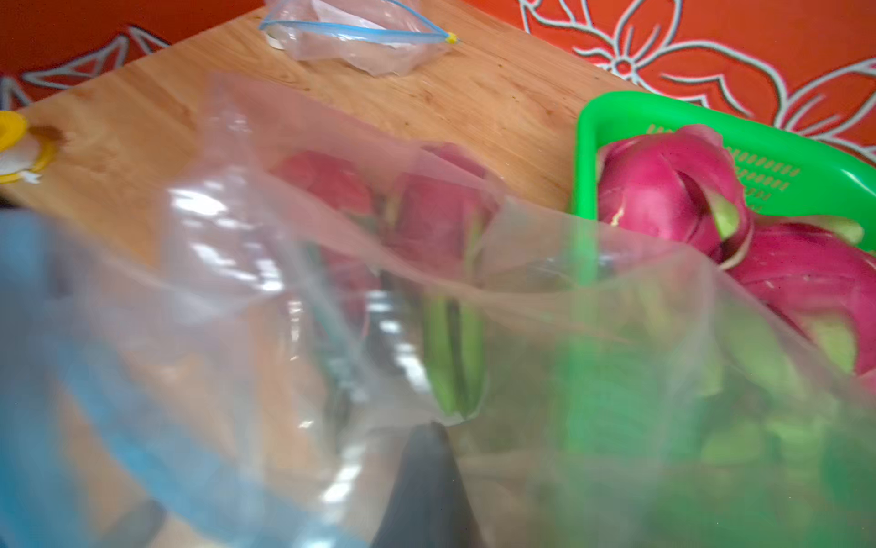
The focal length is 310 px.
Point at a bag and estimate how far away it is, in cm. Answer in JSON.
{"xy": [378, 35], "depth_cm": 35.8}
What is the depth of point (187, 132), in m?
0.320
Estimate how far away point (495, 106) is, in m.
0.398
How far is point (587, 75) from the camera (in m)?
0.458
